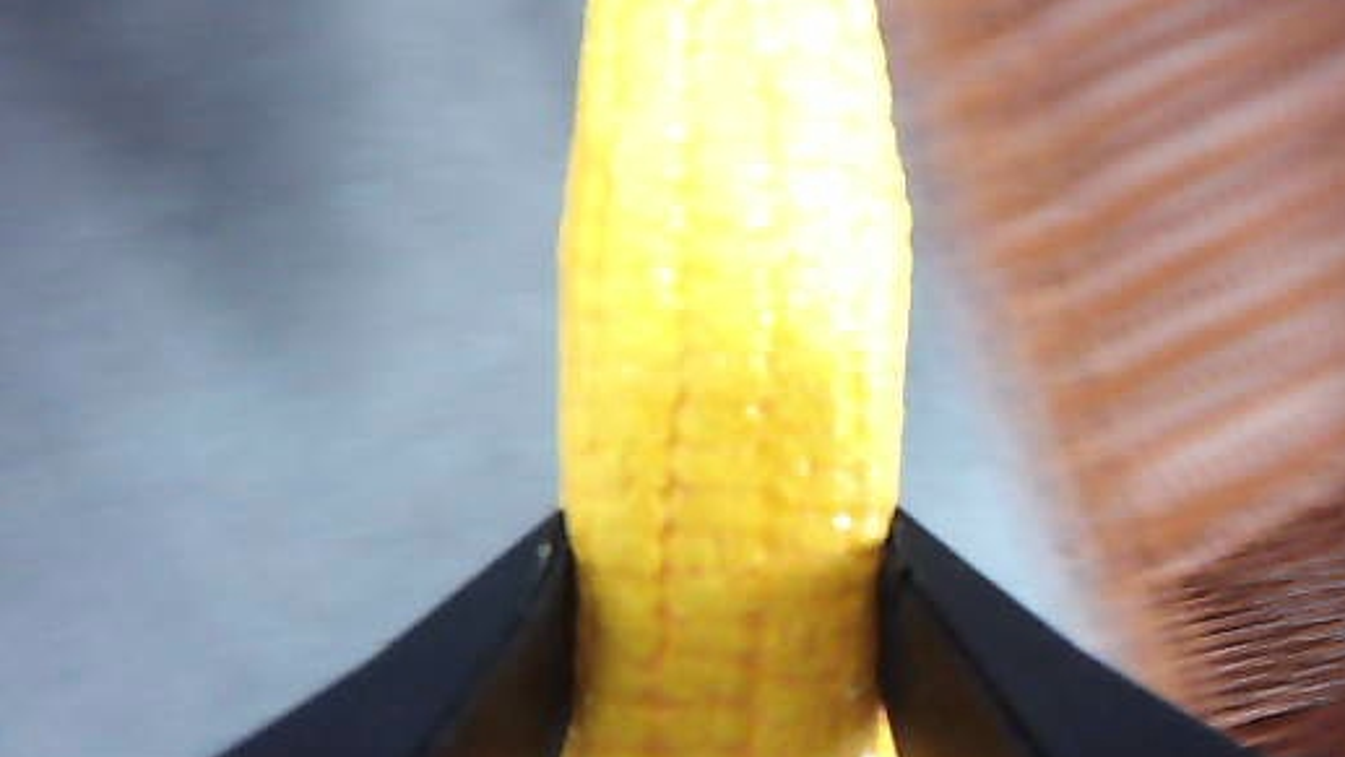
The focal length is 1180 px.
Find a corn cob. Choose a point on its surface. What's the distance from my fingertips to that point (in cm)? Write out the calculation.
Where the fingertips would meet: at (724, 550), depth ≈ 13.3 cm
Corn cob: at (729, 313), depth ≈ 12.8 cm
Forward = object depth − fingertip depth = 12.8 − 13.3 = -0.5 cm
Right of the fingertips ≈ 0.1 cm
Down from the fingertips ≈ -2.7 cm
Total distance = √(forward² + right² + down²) = √((-0.5)² + 0.1² + (-2.7)²) = 2.7 cm
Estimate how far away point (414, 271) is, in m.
0.37
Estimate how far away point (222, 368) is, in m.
0.34
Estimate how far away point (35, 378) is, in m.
0.32
